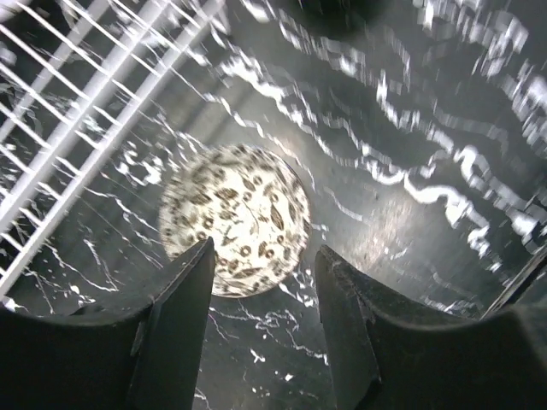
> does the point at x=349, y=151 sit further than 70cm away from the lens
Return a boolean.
False
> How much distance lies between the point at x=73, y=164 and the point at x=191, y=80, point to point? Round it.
Approx. 14cm
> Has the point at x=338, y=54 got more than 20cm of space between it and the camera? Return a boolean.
True
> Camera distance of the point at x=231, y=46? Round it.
Approx. 32cm
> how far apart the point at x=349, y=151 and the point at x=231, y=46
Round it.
Approx. 15cm
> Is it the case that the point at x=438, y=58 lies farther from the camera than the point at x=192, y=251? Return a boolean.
True
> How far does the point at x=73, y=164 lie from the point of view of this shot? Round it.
Approx. 32cm
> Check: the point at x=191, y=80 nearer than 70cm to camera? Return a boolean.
True
